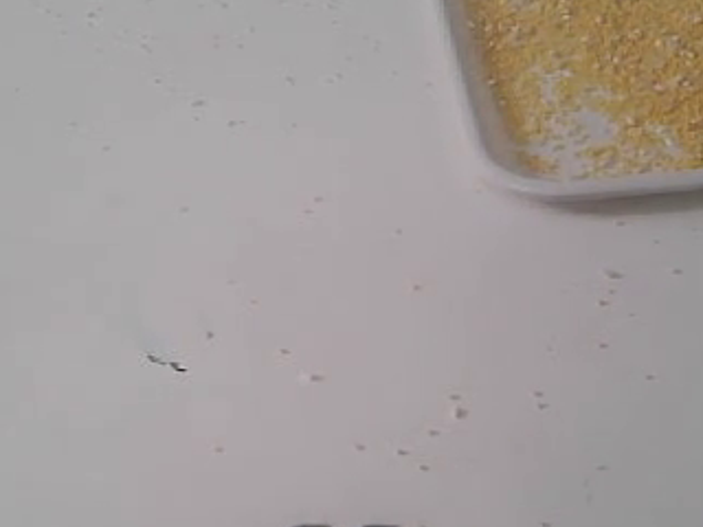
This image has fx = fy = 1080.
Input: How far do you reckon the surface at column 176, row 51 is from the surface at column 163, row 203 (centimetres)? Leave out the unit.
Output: 10.3
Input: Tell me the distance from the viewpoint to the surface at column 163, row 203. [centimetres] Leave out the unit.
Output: 38.5
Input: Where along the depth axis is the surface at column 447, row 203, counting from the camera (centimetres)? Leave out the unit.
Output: 37.7
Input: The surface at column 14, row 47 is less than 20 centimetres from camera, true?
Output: no
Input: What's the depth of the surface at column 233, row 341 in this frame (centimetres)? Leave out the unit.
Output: 33.0
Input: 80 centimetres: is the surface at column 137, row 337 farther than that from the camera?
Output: no
